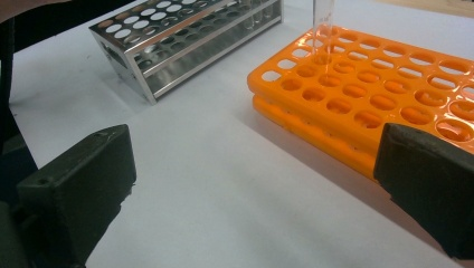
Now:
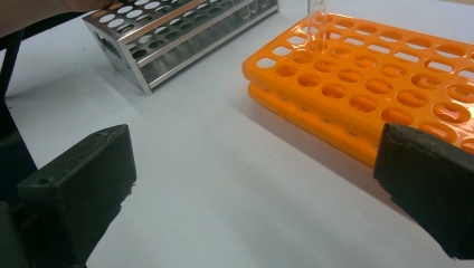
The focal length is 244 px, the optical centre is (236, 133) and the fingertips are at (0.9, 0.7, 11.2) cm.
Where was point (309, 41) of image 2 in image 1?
[314, 55]
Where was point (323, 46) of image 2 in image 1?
[327, 60]
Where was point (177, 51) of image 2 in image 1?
[182, 61]
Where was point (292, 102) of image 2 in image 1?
[296, 115]
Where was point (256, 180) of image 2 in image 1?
[259, 191]
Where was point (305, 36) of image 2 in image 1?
[310, 49]
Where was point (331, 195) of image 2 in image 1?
[335, 209]
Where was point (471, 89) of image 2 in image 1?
[473, 106]
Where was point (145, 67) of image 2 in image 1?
[151, 77]
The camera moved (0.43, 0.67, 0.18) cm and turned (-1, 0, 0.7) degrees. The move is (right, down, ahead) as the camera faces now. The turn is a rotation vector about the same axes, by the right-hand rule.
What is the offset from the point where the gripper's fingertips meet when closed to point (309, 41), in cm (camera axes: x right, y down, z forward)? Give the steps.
In image 1: (314, 55)
Lens distortion: small
Without the rotation = (314, 55) rotated by (1, 0, -0.7) degrees = (313, 49)
Parallax in y = 49 - 41 = 8 px, too small to triangulate
Depth: about 22.1 cm
Right of the camera = (x - centre x) * depth / focal length = (309 - 236) * 22.1 / 244 = 6.6 cm
Down from the camera = (y - centre y) * depth / focal length = (41 - 133) * 22.1 / 244 = -8.3 cm
Offset = (right, down, depth) - fingertips = (6.6, -8.3, 22.1) - (0.9, 0.7, 11.2) = (5.7, -9.0, 10.9) cm
Is that point where the fingertips would close? no
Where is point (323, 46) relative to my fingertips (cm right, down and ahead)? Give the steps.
In image 1: (327, 60)
Lens distortion: small
Without the rotation = (327, 60) rotated by (1, 0, -0.7) degrees = (327, 54)
Parallax in y = 54 - 46 = 8 px, too small to triangulate
Depth: about 21.7 cm
Right of the camera = (x - centre x) * depth / focal length = (323 - 236) * 21.7 / 244 = 7.7 cm
Down from the camera = (y - centre y) * depth / focal length = (46 - 133) * 21.7 / 244 = -7.7 cm
Offset = (right, down, depth) - fingertips = (7.7, -7.7, 21.7) - (0.9, 0.7, 11.2) = (6.8, -8.4, 10.5) cm
Is that point where the fingertips would close? no
